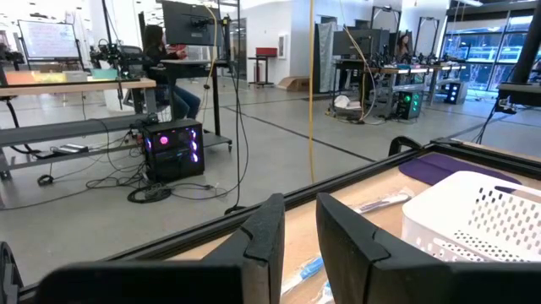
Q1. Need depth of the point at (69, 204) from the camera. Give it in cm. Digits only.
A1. 201.5

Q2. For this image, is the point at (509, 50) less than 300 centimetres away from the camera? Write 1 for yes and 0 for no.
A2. 0

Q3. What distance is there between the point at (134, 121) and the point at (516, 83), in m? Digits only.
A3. 2.465

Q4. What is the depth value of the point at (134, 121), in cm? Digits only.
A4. 232.6

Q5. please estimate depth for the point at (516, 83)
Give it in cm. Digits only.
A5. 101.0

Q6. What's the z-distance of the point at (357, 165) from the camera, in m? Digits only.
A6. 2.791

